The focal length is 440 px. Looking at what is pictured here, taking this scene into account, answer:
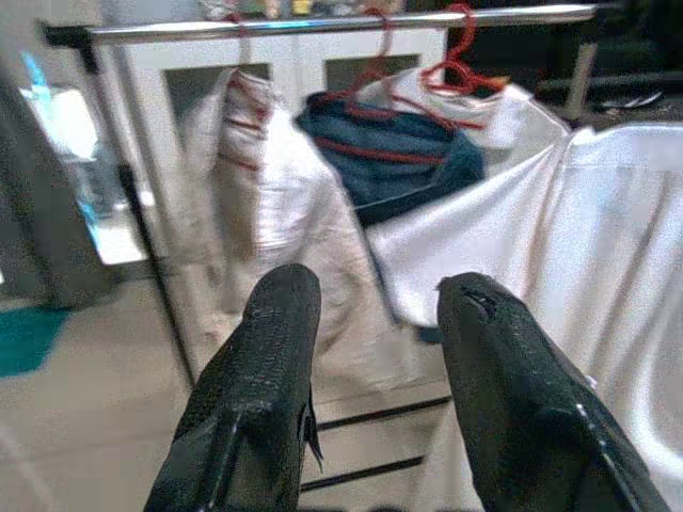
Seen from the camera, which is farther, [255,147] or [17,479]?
[17,479]

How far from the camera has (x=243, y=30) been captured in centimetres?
57.1

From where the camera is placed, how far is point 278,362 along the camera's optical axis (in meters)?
0.065

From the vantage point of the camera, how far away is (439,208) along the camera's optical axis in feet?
1.928

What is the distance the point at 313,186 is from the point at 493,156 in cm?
27.4

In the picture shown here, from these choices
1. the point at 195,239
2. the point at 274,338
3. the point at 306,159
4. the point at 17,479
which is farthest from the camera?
the point at 17,479

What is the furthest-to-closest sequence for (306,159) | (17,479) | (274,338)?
(17,479)
(306,159)
(274,338)

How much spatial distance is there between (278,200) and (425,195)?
0.200 m

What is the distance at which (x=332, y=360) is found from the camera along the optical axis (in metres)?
0.687

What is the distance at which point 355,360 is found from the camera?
656 mm

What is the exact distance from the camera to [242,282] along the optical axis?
58.5 cm

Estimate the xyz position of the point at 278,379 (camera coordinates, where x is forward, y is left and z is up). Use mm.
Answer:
(63, 10, -17)

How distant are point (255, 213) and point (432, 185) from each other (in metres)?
0.233

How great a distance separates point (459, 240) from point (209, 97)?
0.392 metres

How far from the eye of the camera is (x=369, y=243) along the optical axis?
59.7cm

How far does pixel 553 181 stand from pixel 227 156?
0.442 m

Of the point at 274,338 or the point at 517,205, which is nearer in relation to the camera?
the point at 274,338

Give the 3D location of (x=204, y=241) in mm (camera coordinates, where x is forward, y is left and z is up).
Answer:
(616, 201, 31)

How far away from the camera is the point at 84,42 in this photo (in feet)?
1.711

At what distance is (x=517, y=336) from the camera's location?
71 millimetres

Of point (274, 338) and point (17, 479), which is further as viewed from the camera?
point (17, 479)

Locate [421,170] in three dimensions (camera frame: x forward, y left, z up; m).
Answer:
(0.617, -0.108, 0.133)

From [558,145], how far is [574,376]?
0.587m
